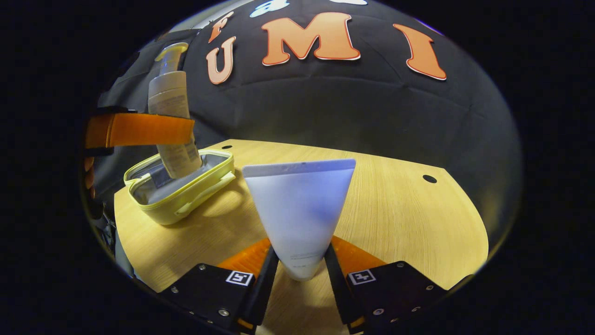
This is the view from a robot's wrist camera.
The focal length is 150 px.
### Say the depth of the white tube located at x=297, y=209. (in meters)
Roughly 0.077 meters.

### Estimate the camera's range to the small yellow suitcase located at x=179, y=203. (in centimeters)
Somewhere near 19.5 centimeters.

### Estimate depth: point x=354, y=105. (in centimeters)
Roughly 42.1 centimeters from the viewpoint.

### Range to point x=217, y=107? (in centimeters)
63.2 centimeters.

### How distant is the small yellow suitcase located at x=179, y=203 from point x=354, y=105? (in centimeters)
Approximately 54.6 centimeters.

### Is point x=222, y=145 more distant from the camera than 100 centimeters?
no

